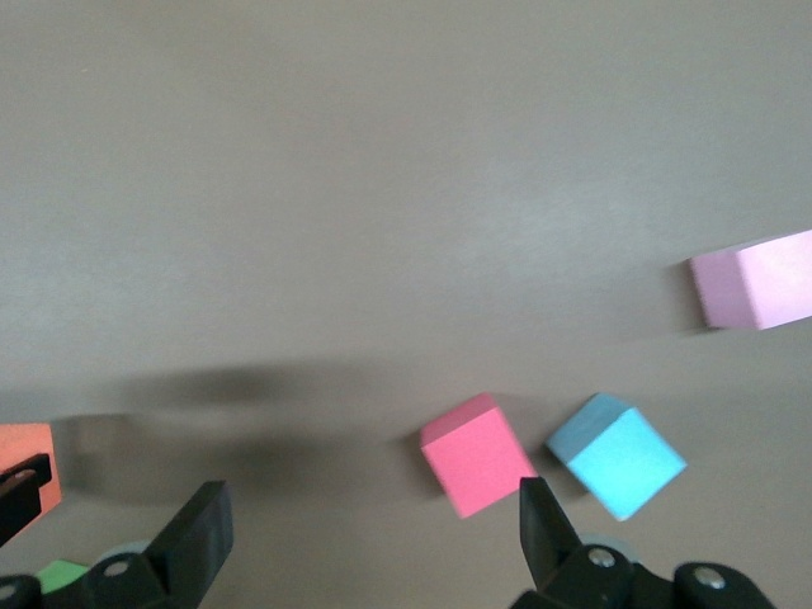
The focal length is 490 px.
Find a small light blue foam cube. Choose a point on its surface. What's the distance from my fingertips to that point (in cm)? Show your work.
Where the fingertips would meet: pixel (376, 485), depth ≈ 16.4 cm
Small light blue foam cube: pixel (607, 444), depth ≈ 34.3 cm
Ahead = object depth − fingertip depth = 34.3 − 16.4 = 17.9 cm
Right of the fingertips ≈ 15.0 cm
Down from the fingertips ≈ 3.7 cm
Total distance = √(ahead² + right² + down²) = √(17.9² + 15.0² + 3.7²) = 23.6 cm
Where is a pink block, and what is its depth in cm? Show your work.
Location: (472, 449)
Opposite edges: (451, 411), (499, 498)
Apparent size = √((499 − 451)² + (498 − 411)²) = 99 px
True size ≈ 7.3 cm
Depth = focal length × true size / apparent size = 490 × 7.3 / 99 = 36.1 cm
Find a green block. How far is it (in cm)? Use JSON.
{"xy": [60, 574], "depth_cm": 40.3}
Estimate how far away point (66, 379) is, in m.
0.406
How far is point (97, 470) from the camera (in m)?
0.406
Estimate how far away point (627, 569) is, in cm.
10.0
